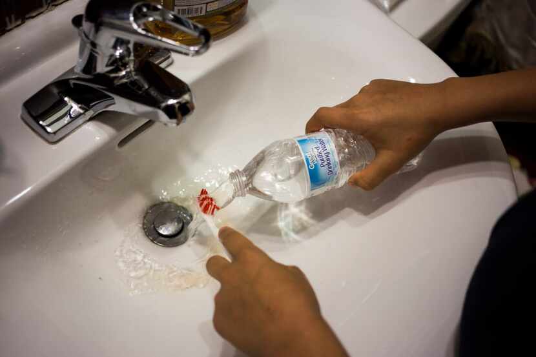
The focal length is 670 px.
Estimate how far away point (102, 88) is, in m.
0.706
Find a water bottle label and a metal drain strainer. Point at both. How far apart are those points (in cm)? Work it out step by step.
Water bottle label: pixel (319, 161), depth ≈ 74.4 cm
Metal drain strainer: pixel (167, 224), depth ≈ 83.1 cm
Difference in the image plane ≈ 19.7 cm
Depth difference = 83.1 − 74.4 = 8.7 cm
Distance = √(difference in the image plane² + depth difference²) = √(19.7² + 8.7²) = 21.5 cm
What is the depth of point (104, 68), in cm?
67.9
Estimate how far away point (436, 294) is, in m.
0.728
